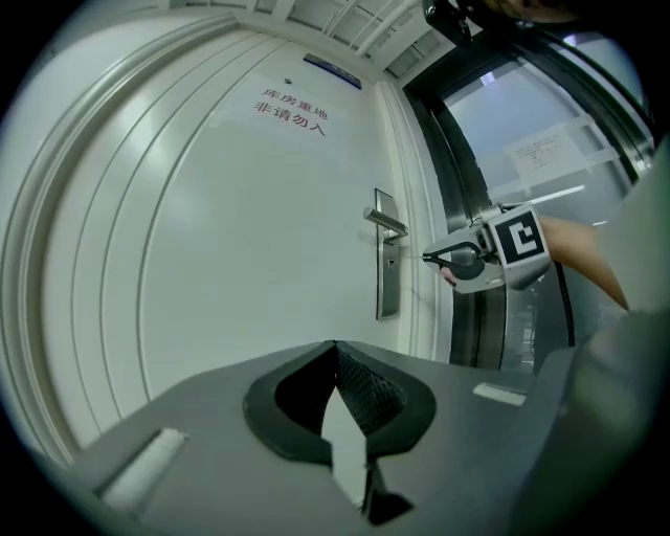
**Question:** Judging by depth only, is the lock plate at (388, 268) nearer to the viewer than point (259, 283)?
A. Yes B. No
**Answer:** B.

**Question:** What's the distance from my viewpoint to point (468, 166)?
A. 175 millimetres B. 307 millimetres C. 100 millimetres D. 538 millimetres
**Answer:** D.

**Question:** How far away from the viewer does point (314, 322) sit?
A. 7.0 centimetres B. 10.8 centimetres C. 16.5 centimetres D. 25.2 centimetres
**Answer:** D.

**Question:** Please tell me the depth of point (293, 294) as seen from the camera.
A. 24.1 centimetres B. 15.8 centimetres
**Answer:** A.

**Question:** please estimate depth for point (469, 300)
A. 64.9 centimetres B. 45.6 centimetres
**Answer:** B.

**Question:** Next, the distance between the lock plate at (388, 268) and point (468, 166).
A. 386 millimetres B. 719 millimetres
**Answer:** B.

